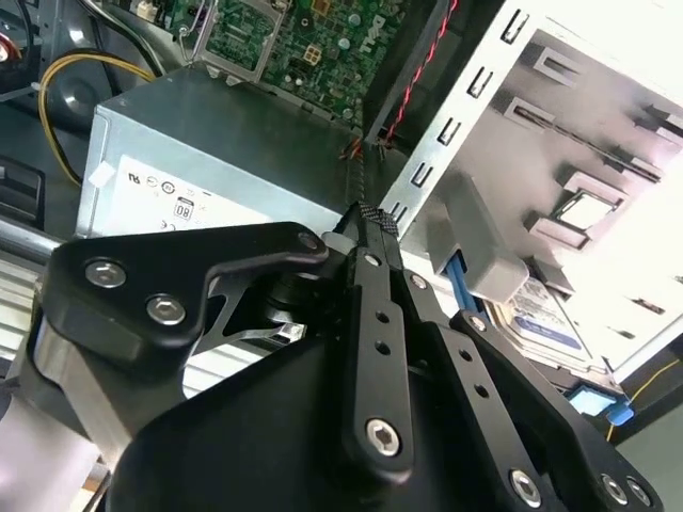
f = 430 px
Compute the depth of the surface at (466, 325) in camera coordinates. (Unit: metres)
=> I'd say 0.115 m.
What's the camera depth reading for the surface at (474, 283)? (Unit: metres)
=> I'd say 0.256 m.
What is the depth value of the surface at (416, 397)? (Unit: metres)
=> 0.086 m.
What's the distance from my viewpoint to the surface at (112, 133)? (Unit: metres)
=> The camera is 0.200 m from the surface at (112, 133).
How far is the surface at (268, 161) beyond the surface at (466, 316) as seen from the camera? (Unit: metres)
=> The surface at (268, 161) is 0.110 m farther back.
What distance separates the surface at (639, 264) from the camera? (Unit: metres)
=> It's 0.412 m away.
